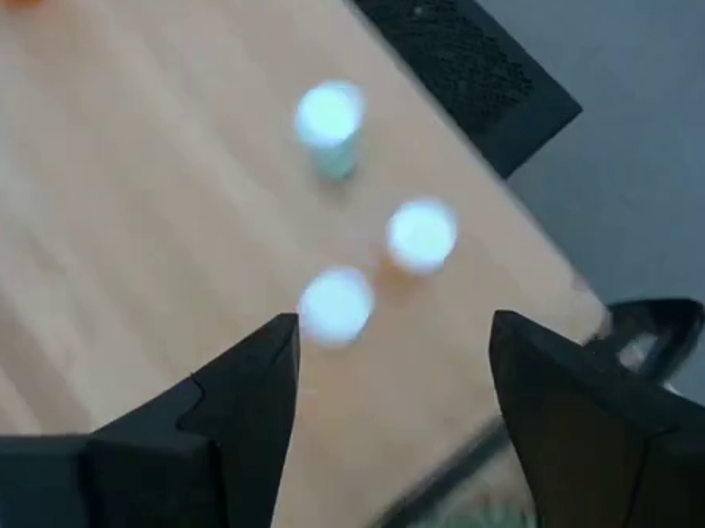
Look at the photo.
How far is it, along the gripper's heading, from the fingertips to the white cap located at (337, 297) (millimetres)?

81 millimetres.

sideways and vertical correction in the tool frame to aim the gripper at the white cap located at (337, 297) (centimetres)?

Move 1.6 centimetres left and 3.1 centimetres down.

